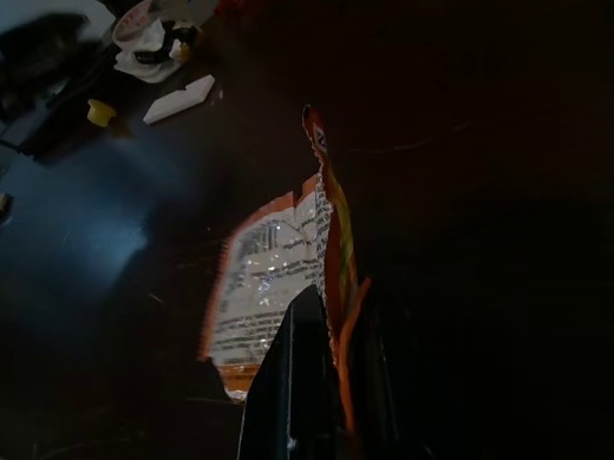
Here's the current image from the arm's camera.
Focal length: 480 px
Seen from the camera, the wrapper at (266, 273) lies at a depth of 15 cm.
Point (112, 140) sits 48 cm from the camera.
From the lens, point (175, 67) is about 48 cm away.
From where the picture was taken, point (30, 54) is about 32 cm away.
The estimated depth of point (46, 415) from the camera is 25 cm.
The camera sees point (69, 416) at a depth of 24 cm.
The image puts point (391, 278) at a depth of 17 cm.
